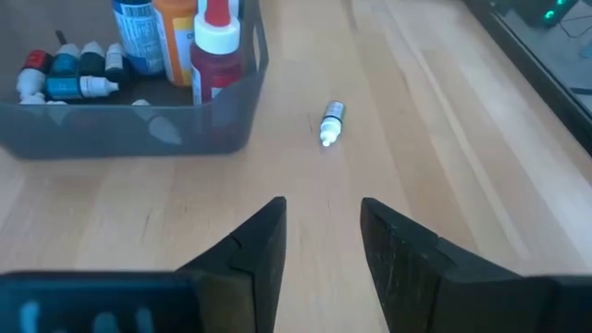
Q: If you're looking at the small red-labelled bottle at (216, 68) in the image and want to look at the white cap at (97, 87) next, which way do you shift your gaze, left or right?
A: left
Q: If the white cap at (97, 87) is tapped gently on its left side as the camera sees it, so it shifts a bit, are the small red-labelled bottle at (216, 68) and the white cap at (97, 87) further apart or closer together afterwards?
A: closer together
Q: Cropping away the lower part of the picture bit by bit, which of the small white-capped bottle at (331, 123) or the small red-labelled bottle at (216, 68) is the last to remain?
A: the small red-labelled bottle
